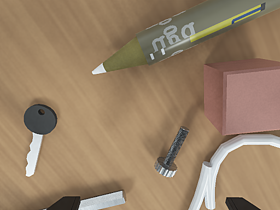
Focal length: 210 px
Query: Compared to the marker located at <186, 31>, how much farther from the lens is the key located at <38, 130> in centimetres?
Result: 3.1
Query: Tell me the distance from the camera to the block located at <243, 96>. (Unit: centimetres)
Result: 9.5
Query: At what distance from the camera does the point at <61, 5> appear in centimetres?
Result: 11.1
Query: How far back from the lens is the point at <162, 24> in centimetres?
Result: 10.1
